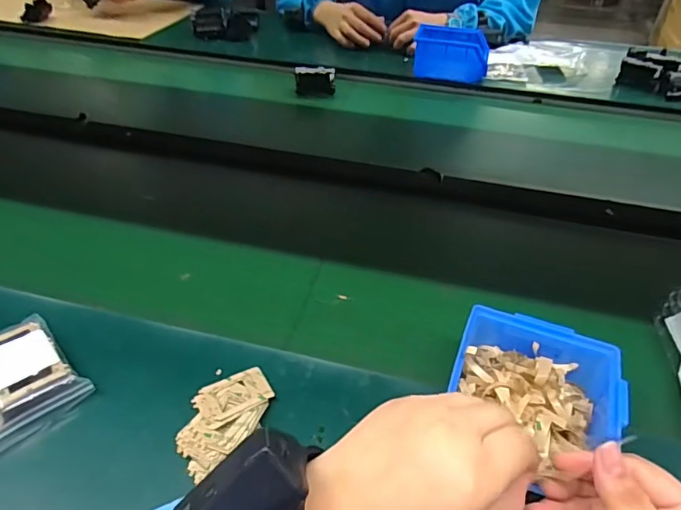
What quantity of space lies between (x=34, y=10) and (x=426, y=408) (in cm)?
115.2

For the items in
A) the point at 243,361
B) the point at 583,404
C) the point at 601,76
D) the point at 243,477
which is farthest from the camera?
the point at 601,76

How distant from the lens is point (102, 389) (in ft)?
1.42

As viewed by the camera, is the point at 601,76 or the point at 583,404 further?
the point at 601,76

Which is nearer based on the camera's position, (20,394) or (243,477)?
(243,477)

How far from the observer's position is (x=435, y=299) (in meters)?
0.53

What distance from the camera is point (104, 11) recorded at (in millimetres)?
1089

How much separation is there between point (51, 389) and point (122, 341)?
0.237 ft

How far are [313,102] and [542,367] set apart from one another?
617 millimetres

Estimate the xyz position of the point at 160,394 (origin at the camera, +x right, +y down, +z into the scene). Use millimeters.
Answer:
(-153, 119, 429)

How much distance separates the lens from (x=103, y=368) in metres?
0.44

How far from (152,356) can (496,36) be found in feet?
3.16

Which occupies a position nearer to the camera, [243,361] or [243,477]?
[243,477]

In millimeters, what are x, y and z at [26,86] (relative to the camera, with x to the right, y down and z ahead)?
(-864, -464, 1394)

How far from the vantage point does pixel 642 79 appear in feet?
2.96

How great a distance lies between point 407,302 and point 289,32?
83.4cm

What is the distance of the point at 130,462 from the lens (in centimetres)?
39.4

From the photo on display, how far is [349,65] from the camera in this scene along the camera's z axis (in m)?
1.05

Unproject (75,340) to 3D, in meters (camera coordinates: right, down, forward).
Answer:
(-0.242, 0.078, 0.463)

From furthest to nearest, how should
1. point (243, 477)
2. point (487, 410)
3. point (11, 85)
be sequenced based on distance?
point (11, 85), point (487, 410), point (243, 477)

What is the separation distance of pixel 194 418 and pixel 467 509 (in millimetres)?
256

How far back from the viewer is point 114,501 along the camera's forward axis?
376mm

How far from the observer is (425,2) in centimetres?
115.7
